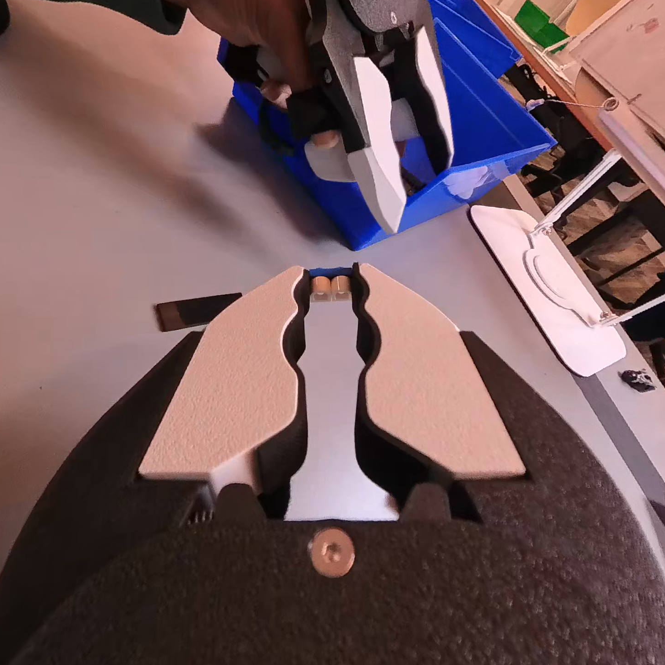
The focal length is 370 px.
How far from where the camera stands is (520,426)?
0.07 metres

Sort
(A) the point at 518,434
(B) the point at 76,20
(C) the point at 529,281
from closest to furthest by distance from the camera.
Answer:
(A) the point at 518,434, (B) the point at 76,20, (C) the point at 529,281

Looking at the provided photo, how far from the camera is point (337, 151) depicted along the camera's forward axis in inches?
7.80

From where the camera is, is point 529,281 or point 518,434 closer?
point 518,434

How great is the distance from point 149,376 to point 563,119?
1.97 m

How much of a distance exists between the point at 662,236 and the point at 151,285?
173.5cm

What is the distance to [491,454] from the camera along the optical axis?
0.225 feet

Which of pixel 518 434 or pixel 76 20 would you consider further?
pixel 76 20

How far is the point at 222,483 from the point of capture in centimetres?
6.6

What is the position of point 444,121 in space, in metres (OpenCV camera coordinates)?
(0.073, -0.137, 0.225)

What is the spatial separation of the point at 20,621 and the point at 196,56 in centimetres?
40.2

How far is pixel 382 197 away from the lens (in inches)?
7.72

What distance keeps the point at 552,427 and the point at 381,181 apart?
0.505 feet

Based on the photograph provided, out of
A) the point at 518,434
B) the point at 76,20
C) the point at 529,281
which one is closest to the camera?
the point at 518,434

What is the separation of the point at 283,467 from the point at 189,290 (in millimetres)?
162

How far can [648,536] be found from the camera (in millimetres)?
315

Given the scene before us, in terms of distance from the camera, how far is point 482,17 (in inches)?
25.02

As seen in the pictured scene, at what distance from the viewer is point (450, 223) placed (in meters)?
0.40

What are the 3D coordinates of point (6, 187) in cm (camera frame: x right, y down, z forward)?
(-17.0, -7.6, 18.5)

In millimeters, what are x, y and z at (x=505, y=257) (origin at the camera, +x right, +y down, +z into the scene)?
(199, -87, 417)

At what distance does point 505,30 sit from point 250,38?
208.0 cm

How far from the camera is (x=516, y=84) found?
5.411 feet
